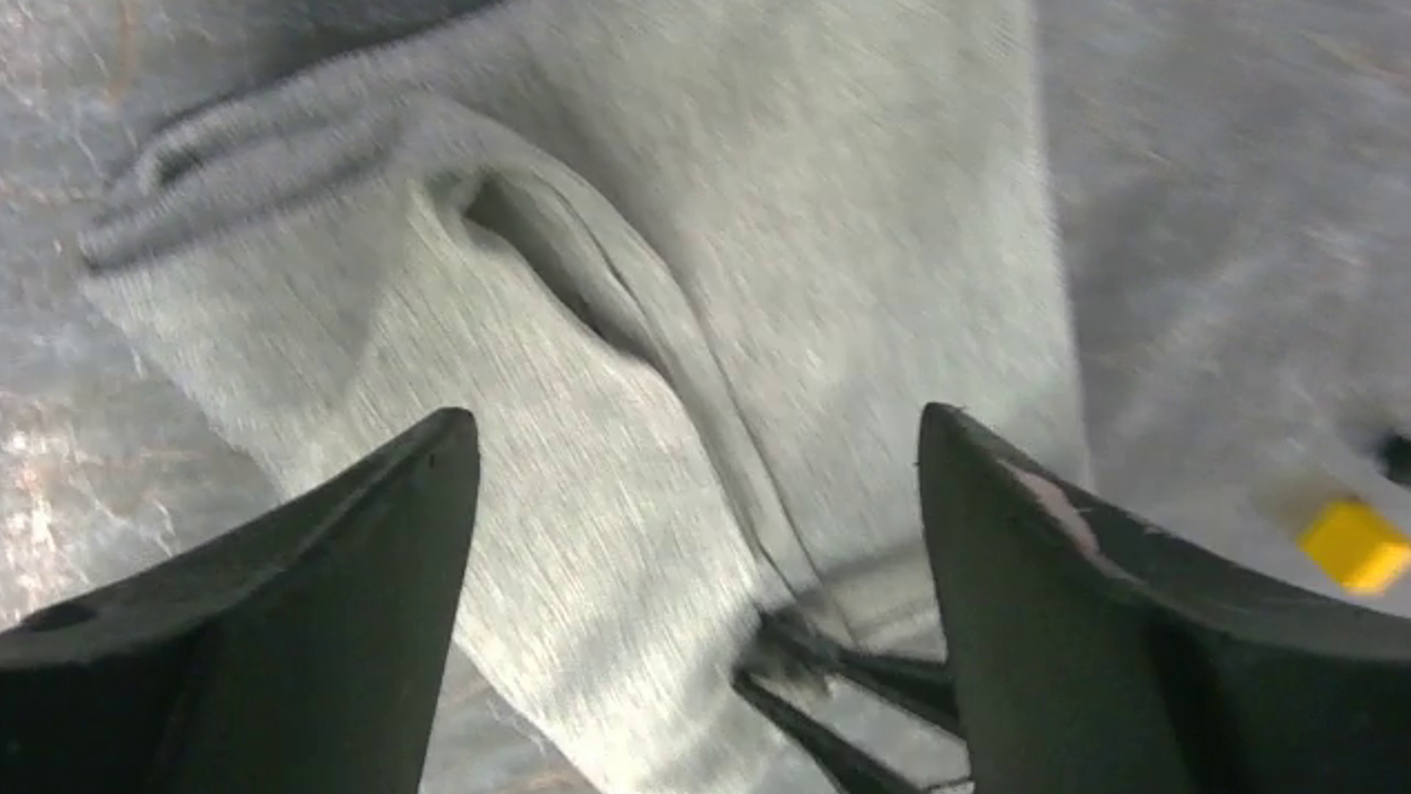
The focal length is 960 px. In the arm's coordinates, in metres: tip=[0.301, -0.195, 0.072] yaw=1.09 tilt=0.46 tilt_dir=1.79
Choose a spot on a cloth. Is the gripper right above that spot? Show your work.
Cloth: at (641, 219)
Where the gripper would land: (602, 264)
Offset right in the picture ~ 0.008 m
Offset up in the picture ~ 0.008 m
Picture right, in the arm's axes = (cos(yaw), sin(yaw)) = (cos(1.09), sin(1.09)) = (0.462, 0.887)
Picture up, in the arm's axes = (-sin(yaw), cos(yaw)) = (-0.887, 0.462)
Move = offset right * picture right + offset up * picture up = 0.008 * (0.462, 0.887) + 0.008 * (-0.887, 0.462) = (-0.003, 0.011) m
New position = tip + move = (0.301, -0.195) + (-0.003, 0.011) = (0.298, -0.184) m
Length of the move = sqrt((-0.003)**2 + 0.011**2) = 0.011 m
Lined up (within 0.02 m)? 0.011 < 0.02, so yes
